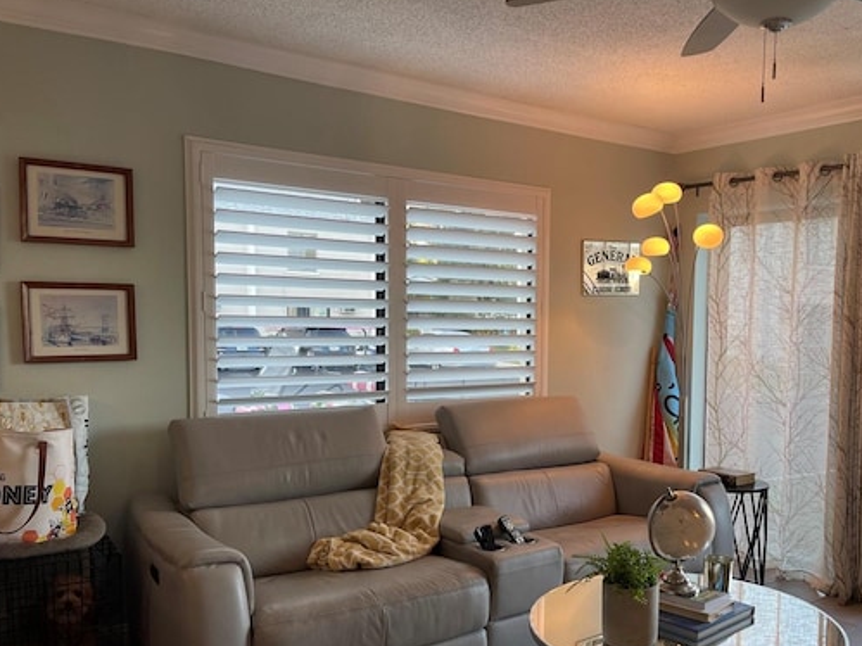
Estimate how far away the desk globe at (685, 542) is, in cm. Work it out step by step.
Edge pixels: (681, 489), (681, 595)
Physical size ≈ 31.3 cm
Size in pixels = 595 − 489 = 106 px
Focal length ≈ 800 px
Depth = focal length × physical size ÷ size in pixels = 800 × 31.3 ÷ 106 = 236.2 cm
